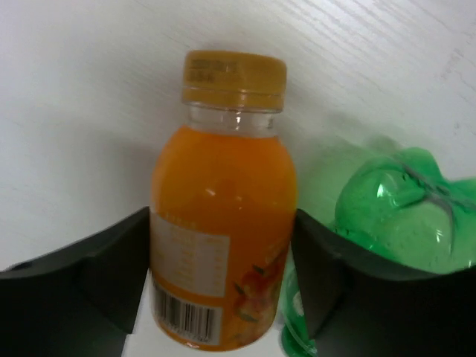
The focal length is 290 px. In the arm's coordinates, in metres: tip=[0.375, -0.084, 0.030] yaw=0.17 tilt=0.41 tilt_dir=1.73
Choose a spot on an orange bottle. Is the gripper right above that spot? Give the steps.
Orange bottle: at (224, 202)
Where the gripper would land: (221, 214)
Gap right in the picture ~ 0.003 m
Gap up in the picture ~ 0.031 m
Picture right, in the arm's axes = (cos(yaw), sin(yaw)) = (cos(0.17), sin(0.17)) = (0.986, 0.169)
Picture up, in the arm's axes = (-sin(yaw), cos(yaw)) = (-0.169, 0.986)
Move = gap right * picture right + gap up * picture up = 0.003 * (0.986, 0.169) + 0.031 * (-0.169, 0.986) = (-0.002, 0.031) m
New position = tip + move = (0.375, -0.084) + (-0.002, 0.031) = (0.373, -0.053) m
Distance to move = sqrt((-0.002)**2 + 0.031**2) = 0.031 m
Lined up (within 0.02 m)? 0.031 >= 0.02, so no
